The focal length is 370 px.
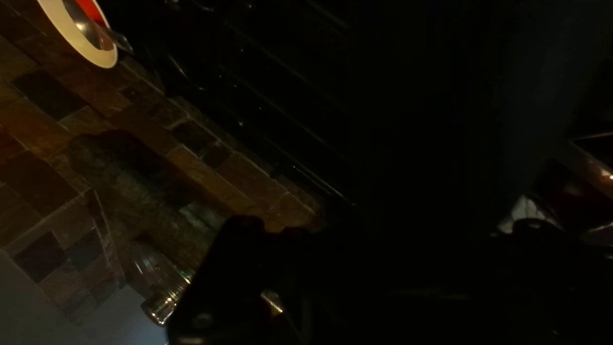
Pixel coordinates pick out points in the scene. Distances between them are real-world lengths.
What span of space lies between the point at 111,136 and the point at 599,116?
545 mm

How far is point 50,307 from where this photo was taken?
22.58 inches

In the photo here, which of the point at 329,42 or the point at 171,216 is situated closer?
the point at 329,42

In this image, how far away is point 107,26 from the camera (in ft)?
1.07

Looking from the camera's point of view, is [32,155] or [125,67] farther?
[125,67]

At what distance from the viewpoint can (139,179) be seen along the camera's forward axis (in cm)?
43.7

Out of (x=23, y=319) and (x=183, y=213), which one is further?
(x=23, y=319)

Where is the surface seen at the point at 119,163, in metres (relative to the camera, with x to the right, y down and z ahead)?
(-0.222, -0.010, 0.441)

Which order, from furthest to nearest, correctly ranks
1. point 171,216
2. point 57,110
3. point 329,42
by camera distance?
point 57,110 > point 171,216 > point 329,42

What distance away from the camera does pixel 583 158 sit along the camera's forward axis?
256 mm

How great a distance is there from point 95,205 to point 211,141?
181 mm

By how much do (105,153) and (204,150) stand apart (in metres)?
0.14

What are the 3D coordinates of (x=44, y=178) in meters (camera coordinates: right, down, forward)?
(-0.331, 0.008, 0.468)

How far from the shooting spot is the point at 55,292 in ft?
1.83

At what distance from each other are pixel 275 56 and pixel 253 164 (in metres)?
0.24

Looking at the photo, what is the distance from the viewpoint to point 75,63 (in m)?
0.58

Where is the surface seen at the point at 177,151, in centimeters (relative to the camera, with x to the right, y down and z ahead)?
(-19.0, -3.0, 54.2)

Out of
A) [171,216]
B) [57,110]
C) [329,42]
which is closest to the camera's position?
[329,42]

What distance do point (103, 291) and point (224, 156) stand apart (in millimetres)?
402

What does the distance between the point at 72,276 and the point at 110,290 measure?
18.6cm

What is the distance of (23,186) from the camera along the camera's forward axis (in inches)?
17.94

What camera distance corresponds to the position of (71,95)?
1.789ft

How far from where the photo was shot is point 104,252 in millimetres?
617
